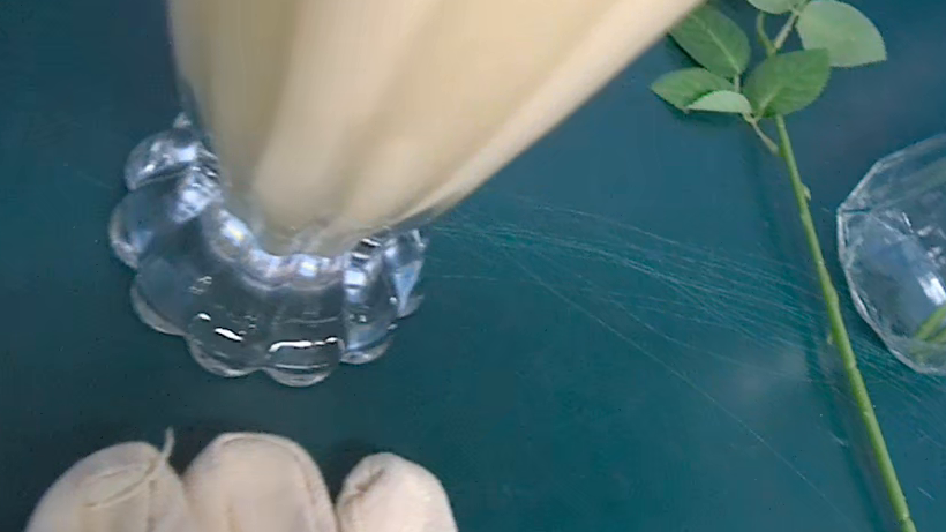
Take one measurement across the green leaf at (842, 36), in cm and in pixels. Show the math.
True span ≈ 4.7 cm
Endpoints: (804, 9), (879, 62)
Apparent span = √((879 − 804)² + (62 − 9)²) = 92 px
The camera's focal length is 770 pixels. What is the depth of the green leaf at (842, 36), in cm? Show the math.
Distance from the camera = focal length × true span / apparent span = 770 × 4.7 / 92 = 39.3 cm
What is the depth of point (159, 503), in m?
0.177
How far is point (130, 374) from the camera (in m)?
0.196
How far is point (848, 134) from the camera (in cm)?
41.6
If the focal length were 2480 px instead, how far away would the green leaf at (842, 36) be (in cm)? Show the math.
Distance from the camera = focal length × true span / apparent span = 2480 × 4.7 / 92 = 126.7 cm
